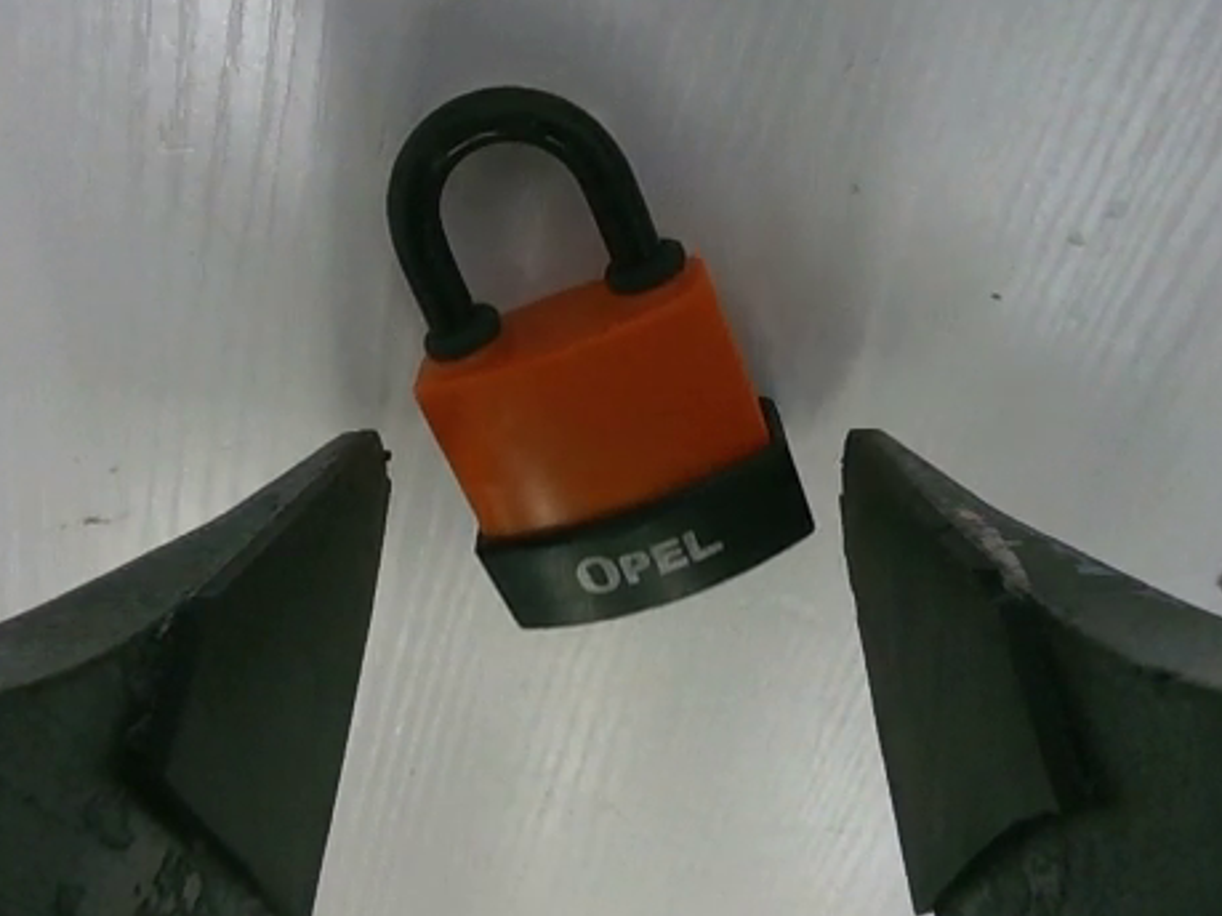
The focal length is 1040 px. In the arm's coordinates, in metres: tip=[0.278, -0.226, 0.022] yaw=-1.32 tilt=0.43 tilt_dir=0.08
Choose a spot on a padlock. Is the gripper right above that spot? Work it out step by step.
Padlock: at (600, 422)
Spot straight below the gripper: (609, 454)
Gap right in the image ≈ -0.002 m
Gap up in the image ≈ 0.013 m
Image right, in the arm's axes = (cos(yaw), sin(yaw)) = (cos(-1.32), sin(-1.32)) = (0.248, -0.969)
Image up, in the arm's axes = (-sin(yaw), cos(yaw)) = (0.969, 0.248)
Move = gap right × image right + gap up × image up = -0.002 × (0.248, -0.969) + 0.013 × (0.969, 0.248) = (0.012, 0.005) m
Goal = tip + move = (0.278, -0.226) + (0.012, 0.005) = (0.290, -0.221) m
Distance to move = √(0.012² + 0.005²) = 0.013 m
Lined up (within 0.02 m)? 0.013 < 0.02, so yes
